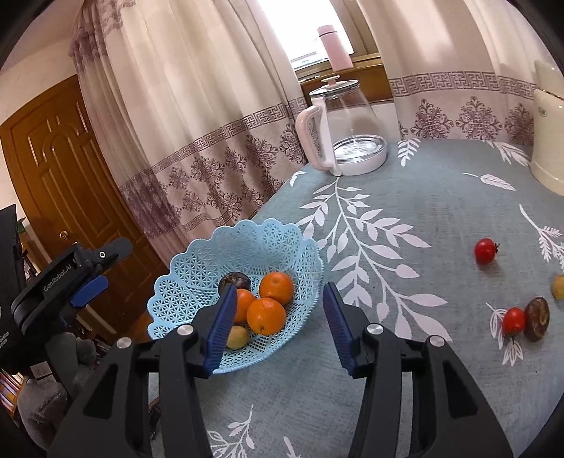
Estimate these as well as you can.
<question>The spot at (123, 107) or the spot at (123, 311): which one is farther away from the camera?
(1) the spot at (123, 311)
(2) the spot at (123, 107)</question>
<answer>1</answer>
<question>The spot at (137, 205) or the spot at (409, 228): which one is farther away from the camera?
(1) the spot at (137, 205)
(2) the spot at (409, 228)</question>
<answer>1</answer>
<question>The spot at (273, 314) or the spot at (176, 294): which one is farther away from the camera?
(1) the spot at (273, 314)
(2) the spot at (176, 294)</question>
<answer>2</answer>
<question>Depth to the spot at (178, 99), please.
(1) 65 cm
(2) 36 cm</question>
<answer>1</answer>
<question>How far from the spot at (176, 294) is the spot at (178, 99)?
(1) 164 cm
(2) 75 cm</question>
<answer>2</answer>
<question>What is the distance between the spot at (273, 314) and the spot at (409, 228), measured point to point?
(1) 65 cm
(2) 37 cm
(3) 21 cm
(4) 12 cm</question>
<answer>3</answer>
